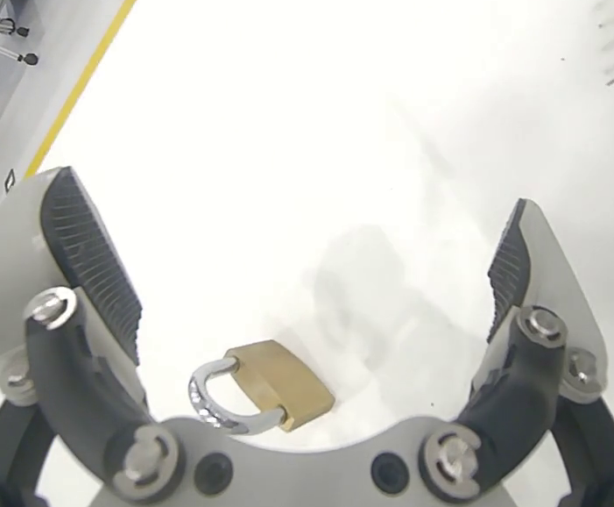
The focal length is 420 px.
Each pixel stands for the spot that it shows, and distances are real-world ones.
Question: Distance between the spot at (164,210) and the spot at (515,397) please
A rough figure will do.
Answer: 25 centimeters

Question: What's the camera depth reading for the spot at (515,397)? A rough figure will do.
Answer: 7 centimeters

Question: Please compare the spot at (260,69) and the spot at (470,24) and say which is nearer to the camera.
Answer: the spot at (470,24)

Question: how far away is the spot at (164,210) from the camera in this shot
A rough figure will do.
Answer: 28 centimeters

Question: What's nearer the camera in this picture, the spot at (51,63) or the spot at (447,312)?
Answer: the spot at (447,312)

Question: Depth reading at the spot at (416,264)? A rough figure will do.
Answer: 18 centimeters

